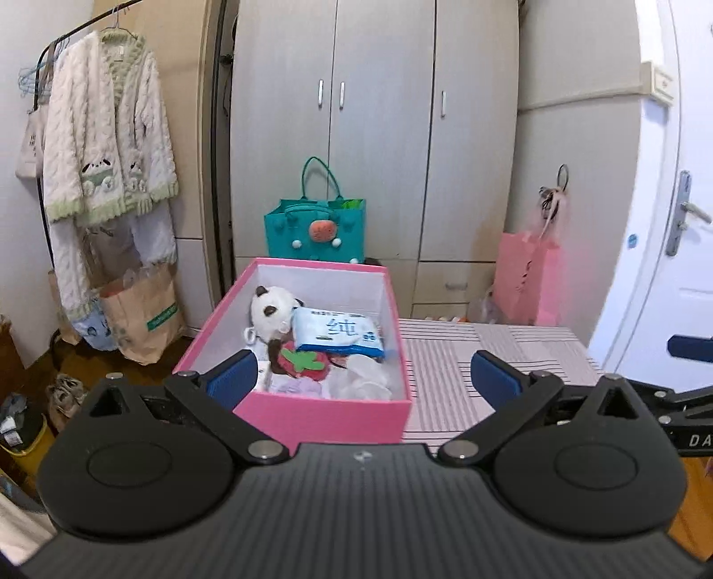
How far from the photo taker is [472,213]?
122.8cm

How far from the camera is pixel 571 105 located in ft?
2.495

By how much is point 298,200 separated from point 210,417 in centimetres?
108.1

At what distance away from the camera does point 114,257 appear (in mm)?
1277

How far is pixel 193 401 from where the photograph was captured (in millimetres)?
73

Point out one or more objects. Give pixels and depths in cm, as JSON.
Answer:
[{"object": "tissue pack", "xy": [339, 334], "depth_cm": 43.9}, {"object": "desk", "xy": [445, 371], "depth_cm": 45.6}, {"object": "pink box", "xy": [312, 414], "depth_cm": 25.0}]

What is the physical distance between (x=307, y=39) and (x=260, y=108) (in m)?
0.299

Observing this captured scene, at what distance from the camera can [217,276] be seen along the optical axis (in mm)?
1408

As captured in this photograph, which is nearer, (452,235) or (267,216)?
(267,216)

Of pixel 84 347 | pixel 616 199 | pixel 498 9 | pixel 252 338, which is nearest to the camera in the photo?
pixel 252 338

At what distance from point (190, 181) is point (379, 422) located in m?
1.271

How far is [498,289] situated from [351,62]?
3.114 feet

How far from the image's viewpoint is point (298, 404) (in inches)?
9.65

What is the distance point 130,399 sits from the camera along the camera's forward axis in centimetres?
6.8

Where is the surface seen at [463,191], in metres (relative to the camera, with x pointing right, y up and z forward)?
(0.391, 0.315, 1.192)

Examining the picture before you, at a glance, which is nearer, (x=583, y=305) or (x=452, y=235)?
(x=583, y=305)

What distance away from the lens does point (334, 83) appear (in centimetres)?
100.0

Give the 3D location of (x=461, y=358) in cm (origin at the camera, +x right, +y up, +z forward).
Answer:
(15.7, -13.0, 48.7)
